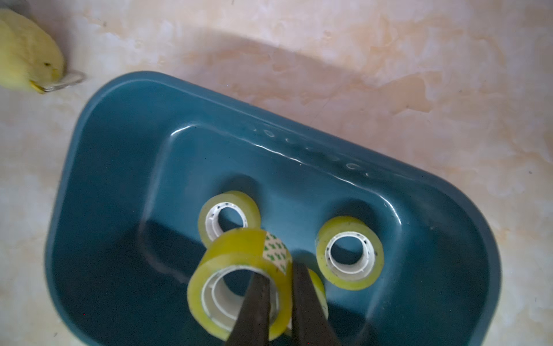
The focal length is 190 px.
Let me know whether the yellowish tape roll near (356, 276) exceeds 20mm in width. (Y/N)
Y.
